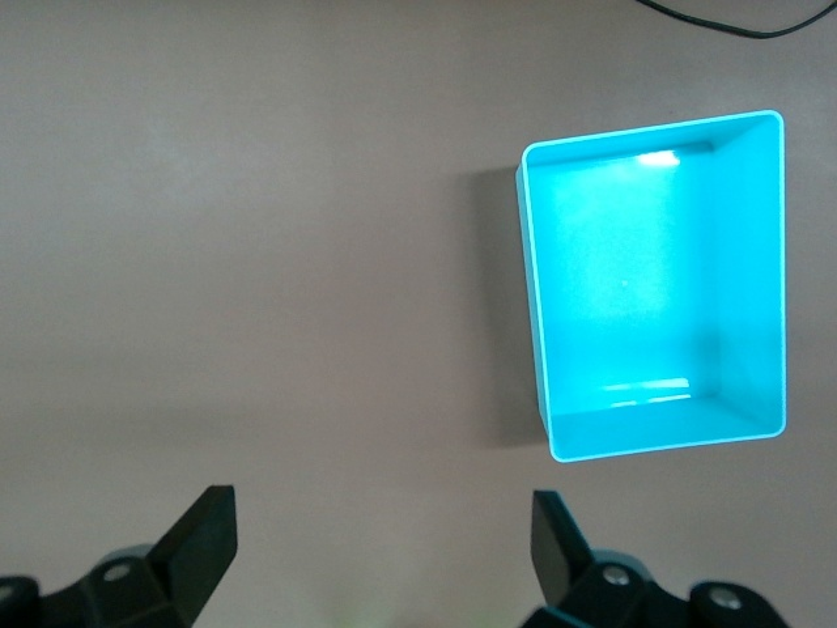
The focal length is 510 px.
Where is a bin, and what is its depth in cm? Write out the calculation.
Location: (654, 445)
Opposite edges: (529, 300), (785, 274)
Span in the image = sqrt((785 - 529)**2 + (300 - 274)**2) = 257 px
True span ~ 24.6 cm
Distance = focal length * true span / span in the image = 510 * 24.6 / 257 = 48.8 cm
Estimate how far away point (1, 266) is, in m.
0.603
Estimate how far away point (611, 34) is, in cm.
54.3
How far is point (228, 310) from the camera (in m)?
0.606
